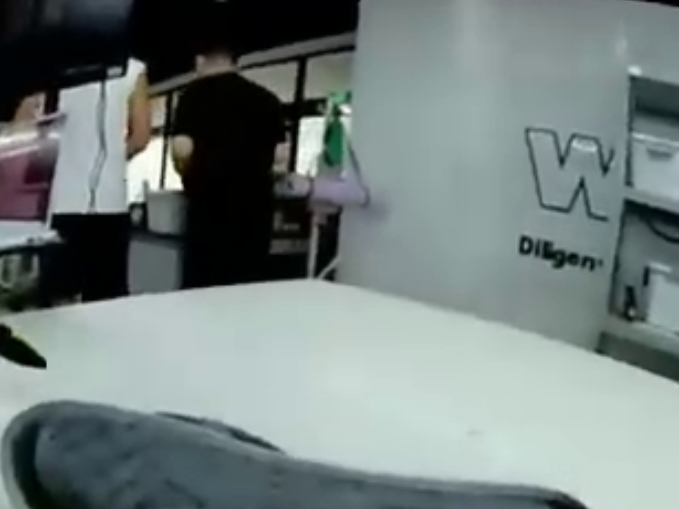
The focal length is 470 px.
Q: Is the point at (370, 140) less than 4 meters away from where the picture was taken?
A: Yes.
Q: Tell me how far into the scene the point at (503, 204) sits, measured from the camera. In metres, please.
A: 2.63
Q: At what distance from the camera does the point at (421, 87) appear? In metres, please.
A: 2.80
